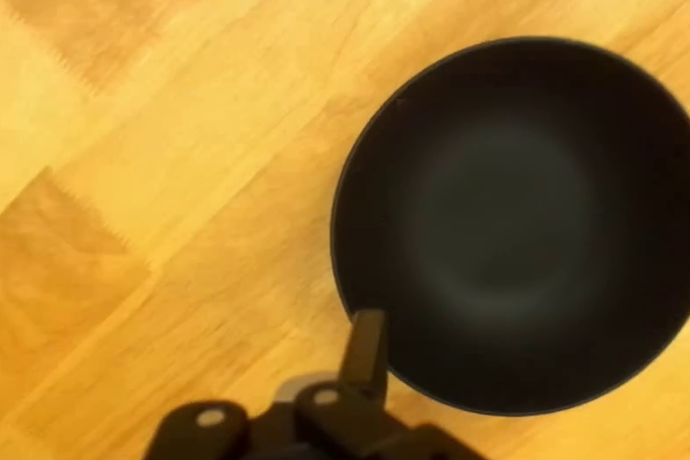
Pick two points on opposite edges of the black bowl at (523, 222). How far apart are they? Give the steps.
Actual size ~ 18.6 cm
Opposite edges: (414, 78), (637, 371)
Size in pixels = sqrt((637 - 414)**2 + (371 - 78)**2) = 368 px
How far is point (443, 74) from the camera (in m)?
0.299
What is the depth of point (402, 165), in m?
0.335
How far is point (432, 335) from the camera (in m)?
0.351
